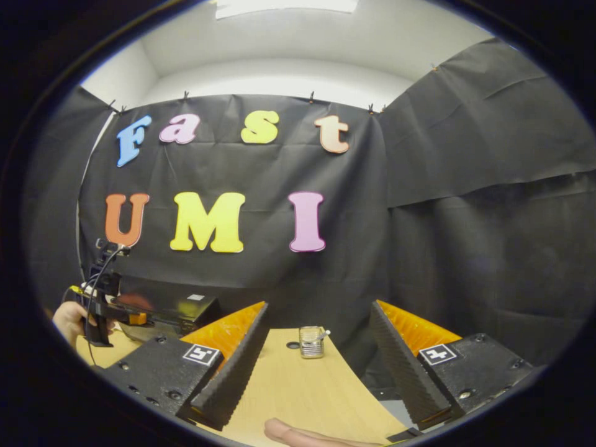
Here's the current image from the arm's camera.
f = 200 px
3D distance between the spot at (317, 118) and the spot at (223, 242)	35 inches
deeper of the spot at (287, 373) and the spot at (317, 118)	the spot at (317, 118)
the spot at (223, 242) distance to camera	32 inches
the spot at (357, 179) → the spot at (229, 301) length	35 inches
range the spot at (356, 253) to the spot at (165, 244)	35 inches
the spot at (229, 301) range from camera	30 inches
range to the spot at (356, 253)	36 inches
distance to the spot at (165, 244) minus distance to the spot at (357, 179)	-8 inches
